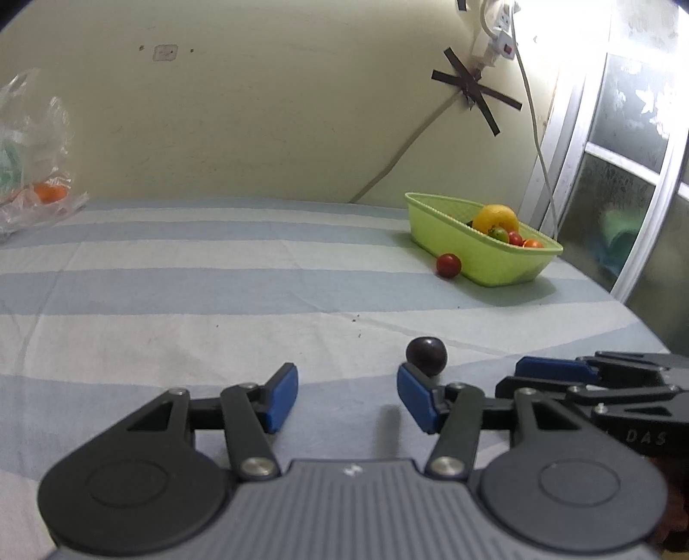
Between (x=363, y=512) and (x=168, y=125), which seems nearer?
(x=363, y=512)

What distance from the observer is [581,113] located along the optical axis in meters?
0.512

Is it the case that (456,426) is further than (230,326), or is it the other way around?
(230,326)

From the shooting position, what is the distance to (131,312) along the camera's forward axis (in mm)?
181

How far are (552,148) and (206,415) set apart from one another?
0.804 m

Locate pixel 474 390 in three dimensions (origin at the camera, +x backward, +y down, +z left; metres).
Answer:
(-0.101, 0.033, -0.042)

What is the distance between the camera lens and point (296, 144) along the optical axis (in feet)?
1.468

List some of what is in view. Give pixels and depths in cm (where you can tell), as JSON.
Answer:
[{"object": "yellow citrus", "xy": [498, 218], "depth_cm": 38.1}, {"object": "green basket", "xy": [448, 233], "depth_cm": 32.9}, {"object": "dark purple fruit", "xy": [426, 356], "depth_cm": 18.6}, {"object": "red tomato", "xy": [449, 265], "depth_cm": 31.4}, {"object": "window", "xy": [625, 172]}, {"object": "clear plastic bag", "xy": [35, 164]}]

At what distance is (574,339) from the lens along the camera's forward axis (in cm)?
26.7

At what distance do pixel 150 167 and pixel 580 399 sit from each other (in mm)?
538

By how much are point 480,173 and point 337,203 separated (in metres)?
0.317

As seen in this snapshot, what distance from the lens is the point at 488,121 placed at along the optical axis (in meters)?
0.531

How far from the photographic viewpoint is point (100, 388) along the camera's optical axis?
0.417ft

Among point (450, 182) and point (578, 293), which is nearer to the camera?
point (578, 293)

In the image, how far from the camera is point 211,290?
0.730ft

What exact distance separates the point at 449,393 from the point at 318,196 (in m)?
0.458

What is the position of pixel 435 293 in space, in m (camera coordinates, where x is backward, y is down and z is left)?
(-0.287, -0.001, -0.076)

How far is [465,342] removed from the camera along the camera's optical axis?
23.2 cm
